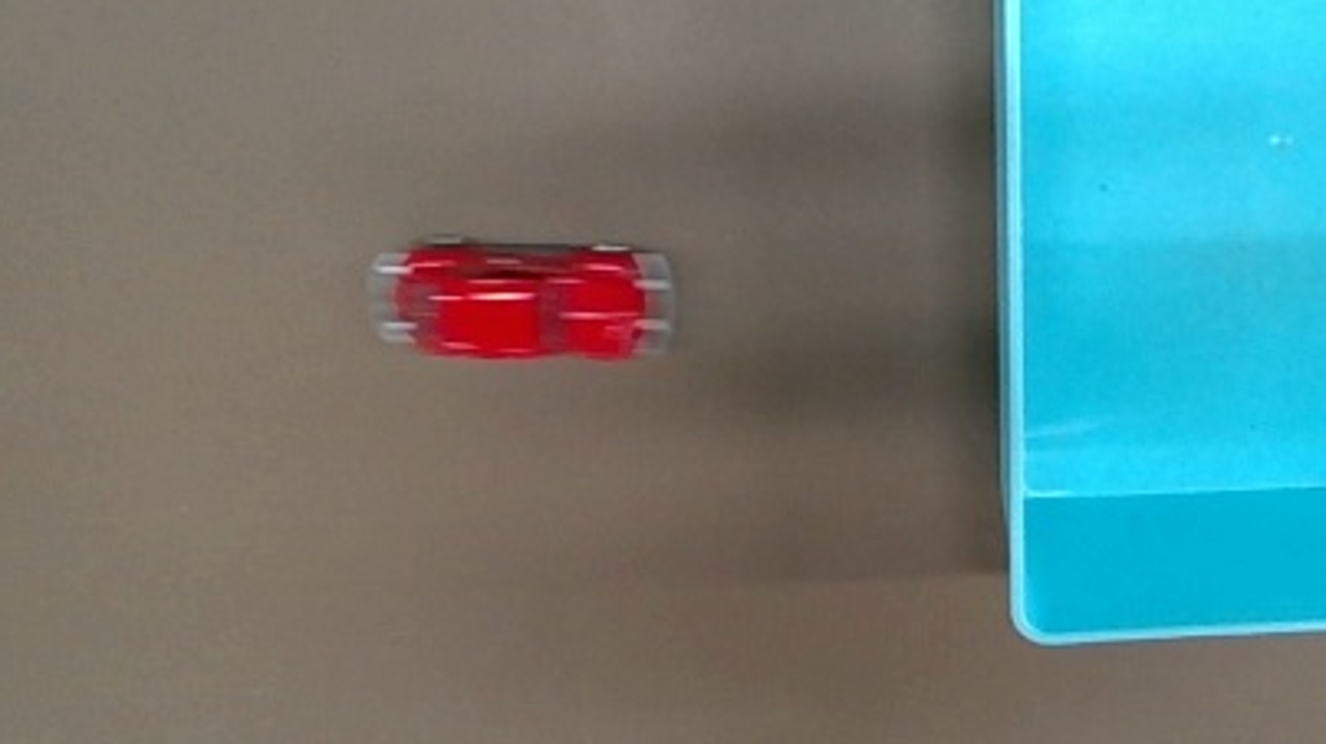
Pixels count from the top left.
Input: Before I do anything, I need to know how wide the toy at 445,297 is.
A: 10 cm
B: 2 cm
C: 19 cm
D: 5 cm
Output: D
Input: How long do you think the toy at 445,297 is?
A: 13 cm
B: 23 cm
Output: A
